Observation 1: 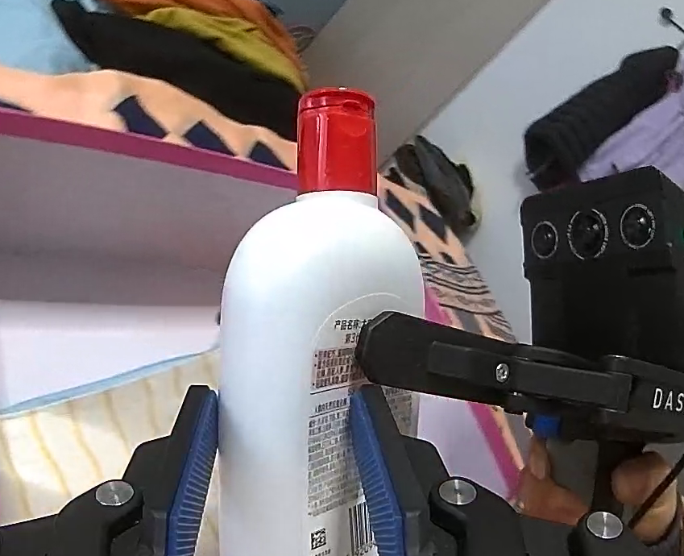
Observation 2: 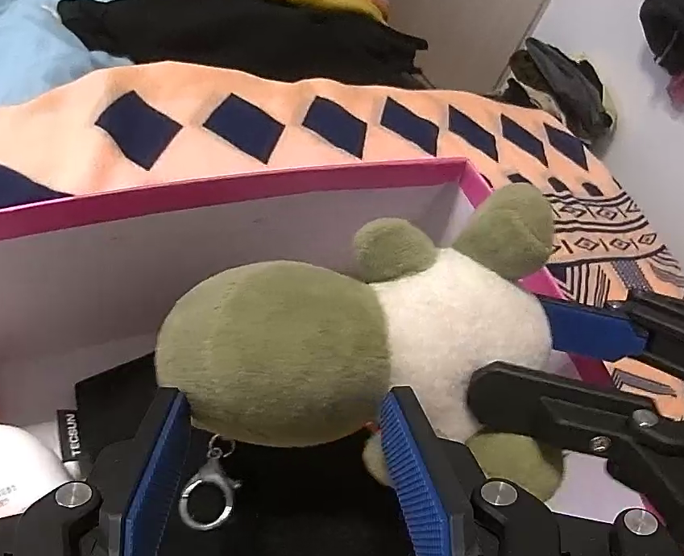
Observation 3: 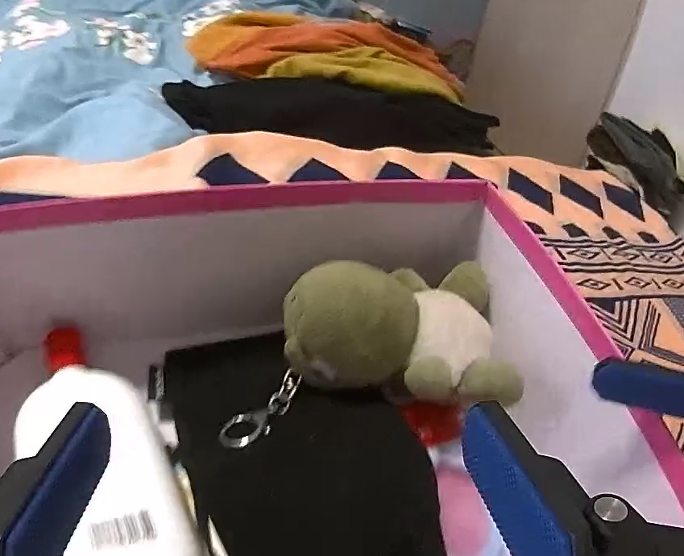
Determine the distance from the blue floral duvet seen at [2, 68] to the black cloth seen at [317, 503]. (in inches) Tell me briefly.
Just about 36.3 in.

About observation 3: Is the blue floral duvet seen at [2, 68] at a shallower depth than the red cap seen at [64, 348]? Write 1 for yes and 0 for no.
0

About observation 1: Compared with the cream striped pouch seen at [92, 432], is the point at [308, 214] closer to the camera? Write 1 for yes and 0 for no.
1

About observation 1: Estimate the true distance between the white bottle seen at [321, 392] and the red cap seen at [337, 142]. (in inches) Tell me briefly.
Straight line: 2.5 in.

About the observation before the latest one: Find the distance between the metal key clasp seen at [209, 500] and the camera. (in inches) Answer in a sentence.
Its depth is about 6.4 in.

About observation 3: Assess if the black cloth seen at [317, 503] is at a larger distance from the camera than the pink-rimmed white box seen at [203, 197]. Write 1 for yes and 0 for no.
0

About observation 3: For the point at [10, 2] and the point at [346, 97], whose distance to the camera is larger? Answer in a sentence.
The point at [10, 2] is the farther one.

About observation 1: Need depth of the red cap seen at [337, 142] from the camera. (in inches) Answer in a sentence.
It's roughly 5.0 in from the lens.

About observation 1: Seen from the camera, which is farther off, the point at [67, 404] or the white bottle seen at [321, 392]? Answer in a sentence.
It would be the point at [67, 404].

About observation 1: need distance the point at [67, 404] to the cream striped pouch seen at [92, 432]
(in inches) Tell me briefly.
roughly 0.7 in

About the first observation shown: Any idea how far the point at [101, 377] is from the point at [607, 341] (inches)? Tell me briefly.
Around 9.9 in, point to point.

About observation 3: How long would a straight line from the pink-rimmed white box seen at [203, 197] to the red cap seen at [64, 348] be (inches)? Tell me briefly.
~4.4 in

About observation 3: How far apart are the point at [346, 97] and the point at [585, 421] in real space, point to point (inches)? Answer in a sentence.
My estimate is 25.4 in.

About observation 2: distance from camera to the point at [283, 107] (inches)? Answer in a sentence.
It's about 15.6 in away.

